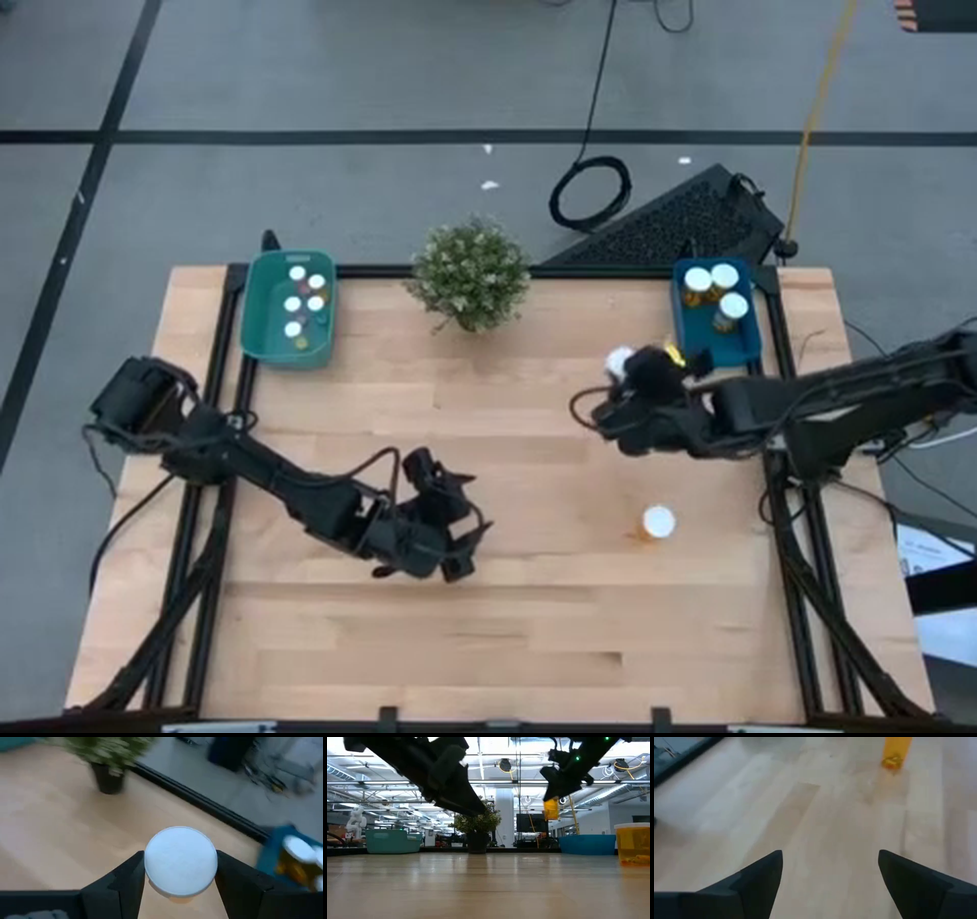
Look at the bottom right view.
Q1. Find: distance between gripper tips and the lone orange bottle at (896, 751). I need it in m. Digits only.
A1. 0.247

